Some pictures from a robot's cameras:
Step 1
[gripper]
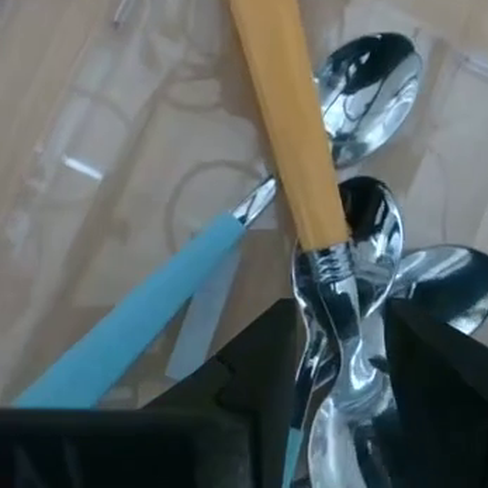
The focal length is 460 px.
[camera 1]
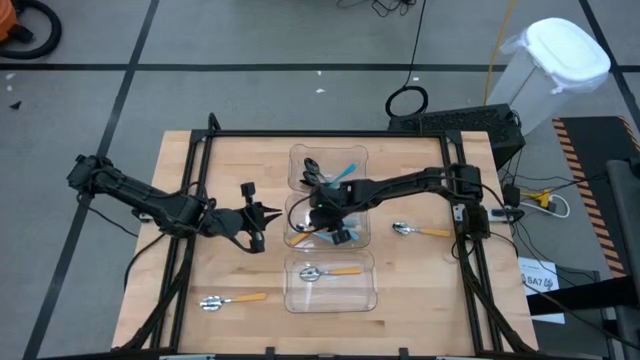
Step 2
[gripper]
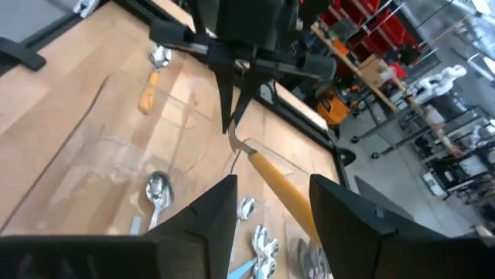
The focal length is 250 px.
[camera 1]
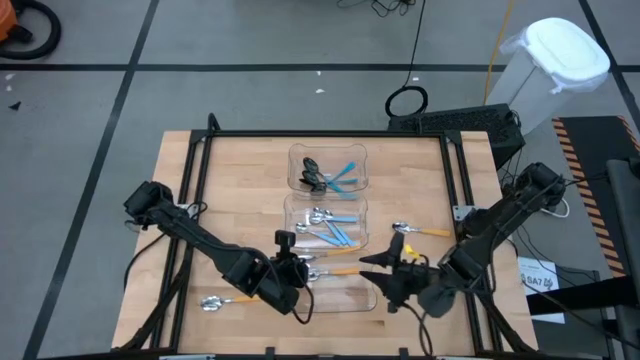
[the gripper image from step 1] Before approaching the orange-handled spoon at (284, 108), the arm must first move 1 centimeter to the left and 5 centimeters up.
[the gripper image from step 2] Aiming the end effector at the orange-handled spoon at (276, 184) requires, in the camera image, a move down.
